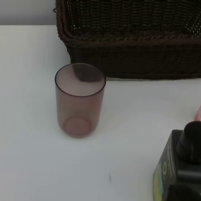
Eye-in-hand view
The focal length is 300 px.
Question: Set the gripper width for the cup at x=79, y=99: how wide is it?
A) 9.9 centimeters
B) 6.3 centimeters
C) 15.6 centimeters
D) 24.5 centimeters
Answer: B) 6.3 centimeters

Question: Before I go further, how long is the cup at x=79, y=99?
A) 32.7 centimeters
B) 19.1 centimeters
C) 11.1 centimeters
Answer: C) 11.1 centimeters

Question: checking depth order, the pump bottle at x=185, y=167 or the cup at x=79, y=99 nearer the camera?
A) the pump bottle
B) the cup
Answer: A) the pump bottle

